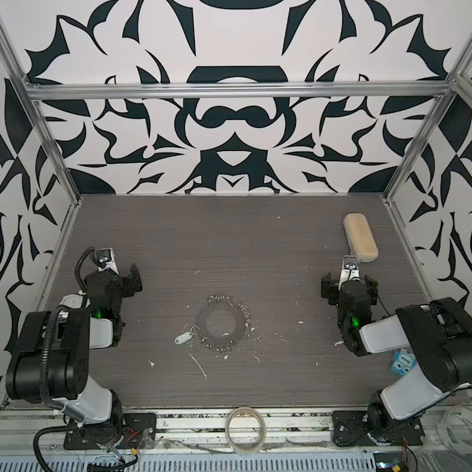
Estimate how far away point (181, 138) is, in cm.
108.9
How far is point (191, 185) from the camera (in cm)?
124.3
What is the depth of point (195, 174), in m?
1.207
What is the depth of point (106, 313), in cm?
74.3
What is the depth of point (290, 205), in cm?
125.9
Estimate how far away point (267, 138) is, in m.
1.097
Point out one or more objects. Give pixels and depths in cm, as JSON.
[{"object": "mint green key tag", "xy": [181, 338], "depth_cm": 89.2}, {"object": "clear tape roll", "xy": [446, 438], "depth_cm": 72.9}, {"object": "white slotted cable duct", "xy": [134, 465], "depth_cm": 71.6}, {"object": "small electronics board", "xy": [389, 463], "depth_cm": 73.7}, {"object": "beige sponge block", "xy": [362, 243], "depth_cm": 105.9}, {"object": "black corrugated cable conduit", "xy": [45, 348], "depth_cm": 43.1}]
